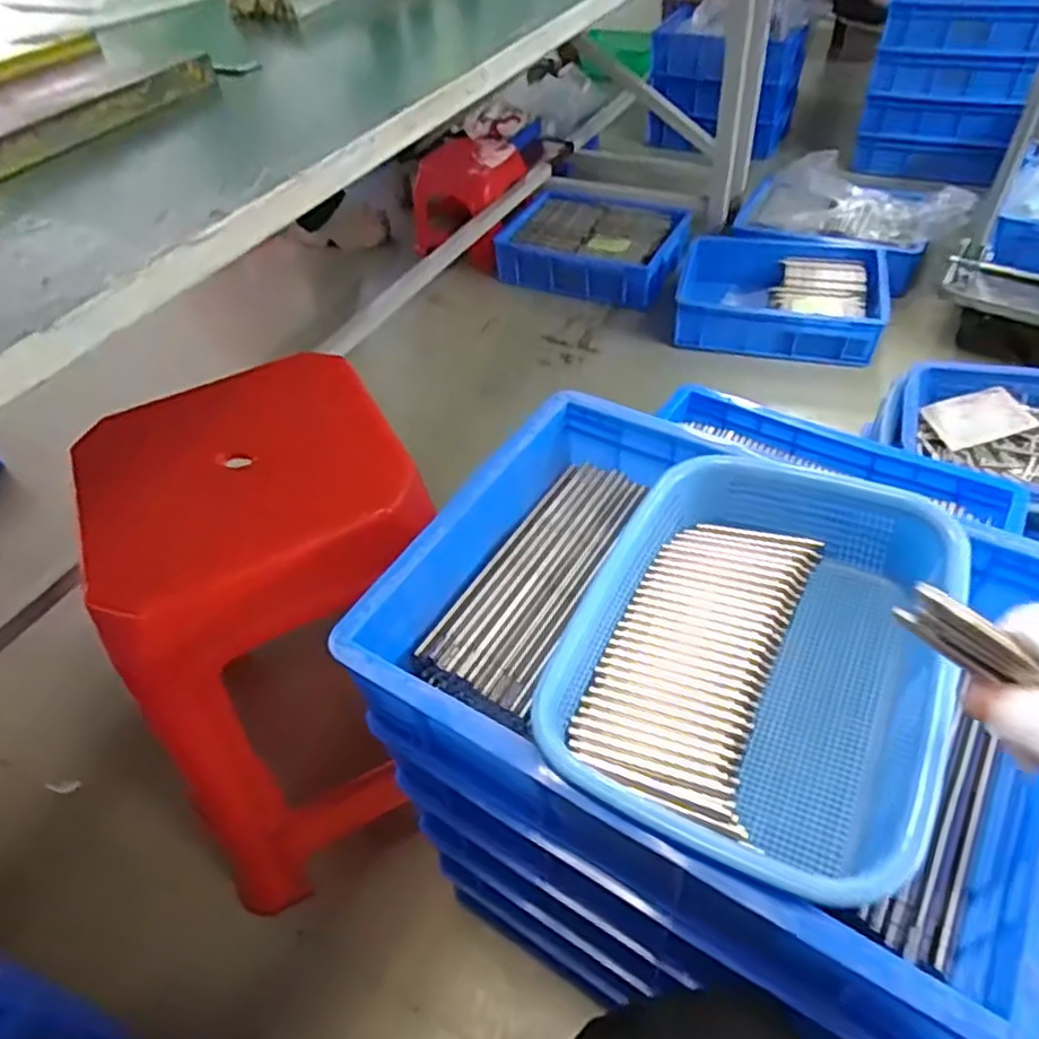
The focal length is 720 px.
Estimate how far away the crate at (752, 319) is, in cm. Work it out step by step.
Opposite edges: (676, 289), (890, 311)
True size ≈ 46.1 cm
Size in the image = √((890 - 676)² + (311 - 289)²) = 215 px
Depth = focal length × true size / size in the image = 720 × 46.1 / 215 = 154.4 cm
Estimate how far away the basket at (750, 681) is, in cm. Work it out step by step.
Opposite edges: (555, 645), (939, 806)
True size ≈ 26.8 cm
Size in the image = √((939 - 555)² + (806 - 645)²) = 416 px
Depth = focal length × true size / size in the image = 720 × 26.8 / 416 = 46.4 cm
